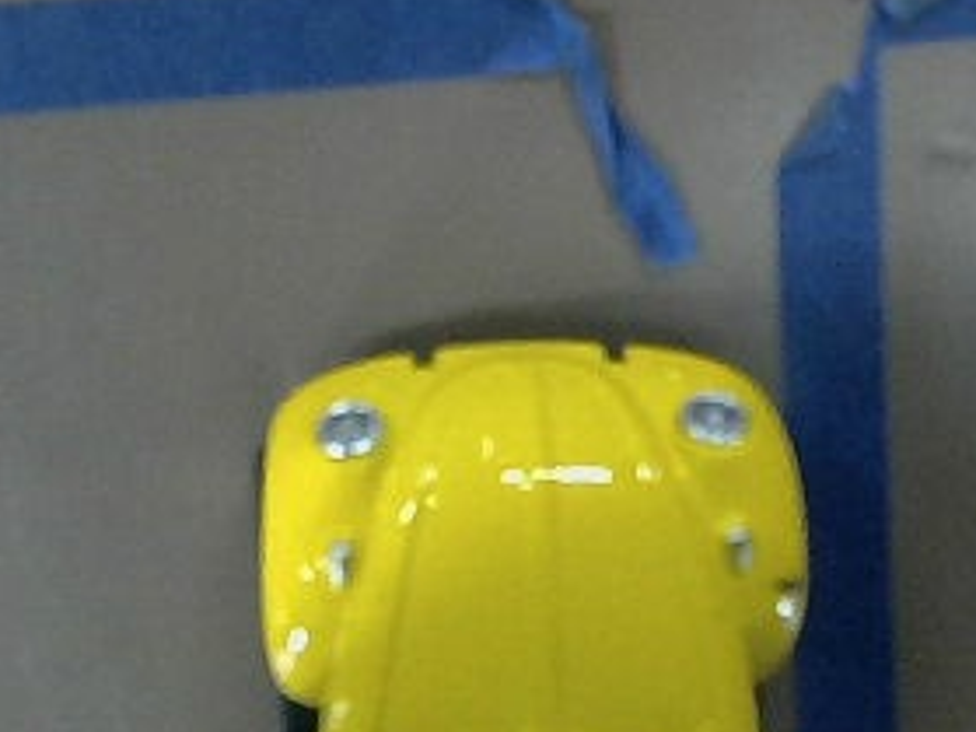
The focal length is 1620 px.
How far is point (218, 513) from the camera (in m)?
0.159
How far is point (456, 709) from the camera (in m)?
0.128
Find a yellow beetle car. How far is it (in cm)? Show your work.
Location: (536, 544)
Edge pixels: (316, 724), (757, 724)
Size in the image = 757 − 316 = 441 px
Actual size ≈ 3.5 cm
Distance = focal length × actual size ÷ size in the image = 1620 × 3.5 ÷ 441 = 12.9 cm
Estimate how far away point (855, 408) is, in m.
0.160
